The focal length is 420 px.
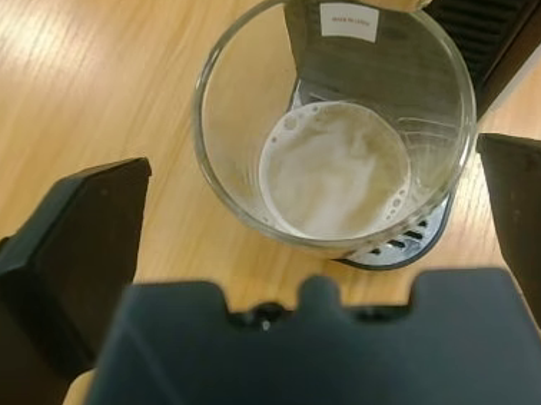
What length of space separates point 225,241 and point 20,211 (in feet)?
0.361

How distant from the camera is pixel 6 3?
0.884 feet

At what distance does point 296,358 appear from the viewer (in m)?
0.049

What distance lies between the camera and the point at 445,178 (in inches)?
4.05

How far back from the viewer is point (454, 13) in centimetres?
12.0

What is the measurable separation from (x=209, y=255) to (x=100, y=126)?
0.095 m

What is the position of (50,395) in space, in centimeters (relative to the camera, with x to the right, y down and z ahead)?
(-4.0, 3.6, 8.4)

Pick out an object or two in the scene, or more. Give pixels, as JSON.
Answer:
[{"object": "clear glass tumbler", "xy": [334, 125]}]

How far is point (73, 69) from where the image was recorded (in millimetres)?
251

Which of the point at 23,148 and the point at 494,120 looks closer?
the point at 494,120

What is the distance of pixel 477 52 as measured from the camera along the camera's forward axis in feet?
0.435

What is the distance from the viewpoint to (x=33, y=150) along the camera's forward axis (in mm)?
243

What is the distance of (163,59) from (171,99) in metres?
0.026

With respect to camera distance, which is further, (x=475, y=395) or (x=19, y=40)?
(x=19, y=40)

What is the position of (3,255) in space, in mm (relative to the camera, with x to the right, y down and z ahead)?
(-45, 9, 78)

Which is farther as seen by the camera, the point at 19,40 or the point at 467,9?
the point at 19,40

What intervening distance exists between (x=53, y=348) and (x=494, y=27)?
0.449 feet

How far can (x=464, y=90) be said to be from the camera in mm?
103
